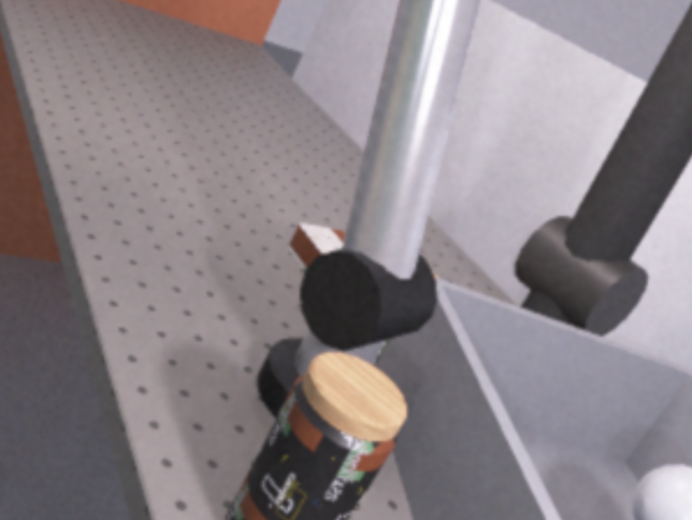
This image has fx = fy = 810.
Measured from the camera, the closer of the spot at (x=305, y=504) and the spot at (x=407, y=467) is the spot at (x=305, y=504).
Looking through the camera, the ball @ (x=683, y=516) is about 60.1 cm away.
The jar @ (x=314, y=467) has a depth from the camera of 49.8 cm.
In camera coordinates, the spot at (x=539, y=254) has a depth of 93.6 cm.
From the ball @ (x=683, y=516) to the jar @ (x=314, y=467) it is 26.9 cm.
